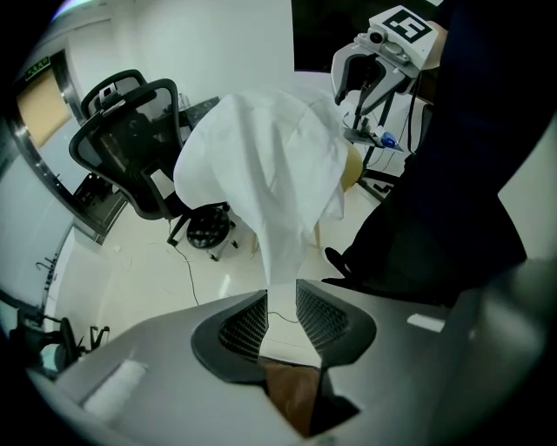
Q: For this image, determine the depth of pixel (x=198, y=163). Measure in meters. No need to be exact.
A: Its depth is about 0.26 m.
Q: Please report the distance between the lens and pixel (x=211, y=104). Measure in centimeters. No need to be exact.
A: Its depth is about 97 cm.
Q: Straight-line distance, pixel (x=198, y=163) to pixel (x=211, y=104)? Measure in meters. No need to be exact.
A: Roughly 1.34 m.
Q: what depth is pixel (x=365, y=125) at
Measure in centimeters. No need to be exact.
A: Pixel (x=365, y=125) sits about 70 cm away.
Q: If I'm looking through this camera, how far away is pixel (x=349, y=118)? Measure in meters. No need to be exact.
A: It's 0.97 m away.
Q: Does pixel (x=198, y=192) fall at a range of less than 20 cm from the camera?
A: No.
